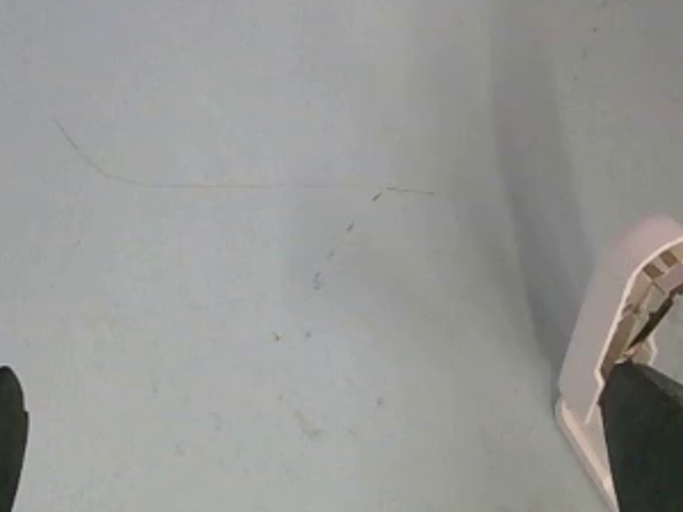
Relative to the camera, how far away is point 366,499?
0.380 metres

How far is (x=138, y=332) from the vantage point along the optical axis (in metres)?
0.383

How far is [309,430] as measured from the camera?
38.4 centimetres

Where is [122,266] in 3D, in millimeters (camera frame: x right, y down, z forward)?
(-88, 4, 391)

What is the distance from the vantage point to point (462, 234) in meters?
0.422

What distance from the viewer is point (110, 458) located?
367mm

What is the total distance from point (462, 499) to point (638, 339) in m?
0.094

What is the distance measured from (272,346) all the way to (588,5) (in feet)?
0.747

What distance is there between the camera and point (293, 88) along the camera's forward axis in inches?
16.91

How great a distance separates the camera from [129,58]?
419 mm

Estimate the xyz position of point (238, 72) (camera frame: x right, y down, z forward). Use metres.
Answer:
(-0.045, -0.080, 0.427)

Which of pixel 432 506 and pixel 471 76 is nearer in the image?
pixel 432 506

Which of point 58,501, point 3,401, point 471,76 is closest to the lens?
point 3,401

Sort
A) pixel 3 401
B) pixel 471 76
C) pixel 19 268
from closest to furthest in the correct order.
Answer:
1. pixel 3 401
2. pixel 19 268
3. pixel 471 76

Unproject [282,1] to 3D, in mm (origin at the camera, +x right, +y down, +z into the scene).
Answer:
(-27, -114, 442)

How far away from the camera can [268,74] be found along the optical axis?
0.429m

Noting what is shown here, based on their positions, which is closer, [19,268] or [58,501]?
[58,501]

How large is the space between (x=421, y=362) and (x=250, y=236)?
0.285 ft

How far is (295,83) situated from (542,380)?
0.165 metres

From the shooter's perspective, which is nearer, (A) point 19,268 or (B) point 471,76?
(A) point 19,268

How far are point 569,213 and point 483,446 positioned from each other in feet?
0.369

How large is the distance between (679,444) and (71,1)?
0.369 metres

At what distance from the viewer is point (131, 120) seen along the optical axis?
411 mm
